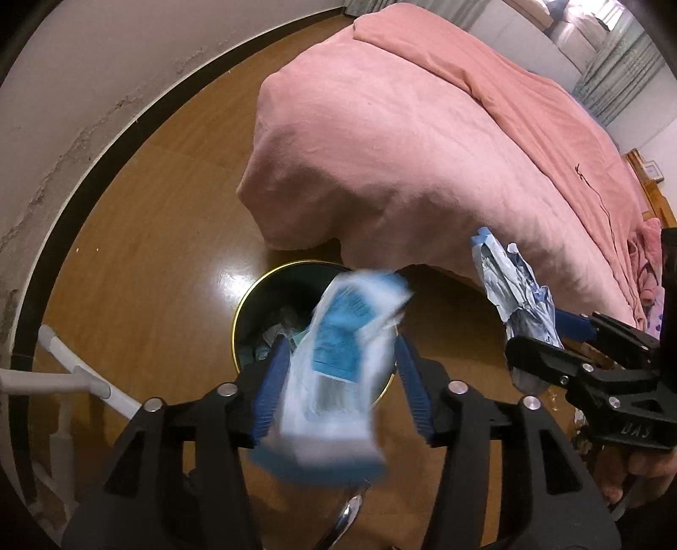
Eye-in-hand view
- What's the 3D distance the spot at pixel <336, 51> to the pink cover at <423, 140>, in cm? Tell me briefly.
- I get 25.4 centimetres.
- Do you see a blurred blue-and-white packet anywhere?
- Yep
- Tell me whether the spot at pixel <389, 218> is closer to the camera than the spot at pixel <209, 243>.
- Yep
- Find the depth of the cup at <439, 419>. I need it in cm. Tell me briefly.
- I don't see the cup anywhere in the frame.
